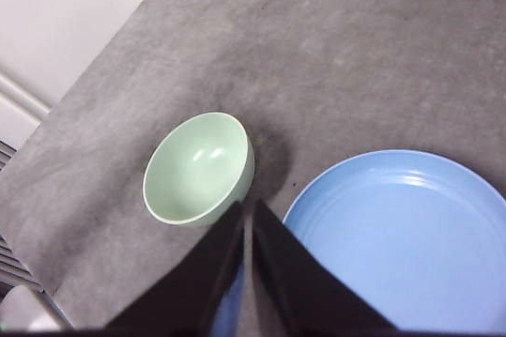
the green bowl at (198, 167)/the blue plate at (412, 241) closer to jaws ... the blue plate
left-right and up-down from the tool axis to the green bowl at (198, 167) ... 5.9 cm to the left, then 18.1 cm down
